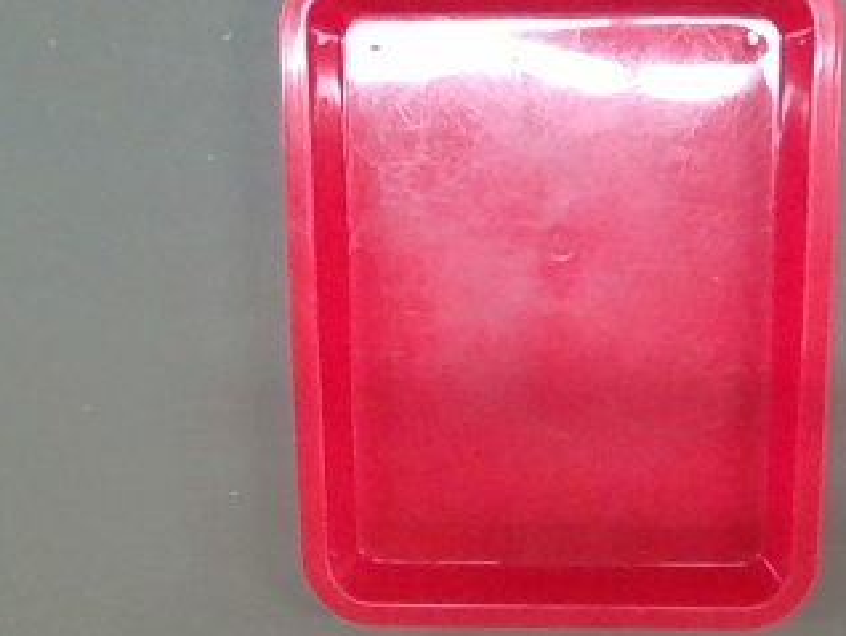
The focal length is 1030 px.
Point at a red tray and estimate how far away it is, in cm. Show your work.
Position in the image: (560, 160)
Edge pixels: (291, 288), (828, 288)
Apparent span = 828 - 291 = 537 px
Physical span: about 26.1 cm
Distance from the camera = focal length * physical span / apparent span = 1030 * 26.1 / 537 = 50.1 cm
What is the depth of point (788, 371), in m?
0.518
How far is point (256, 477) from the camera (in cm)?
54.9
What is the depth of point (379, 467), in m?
0.546
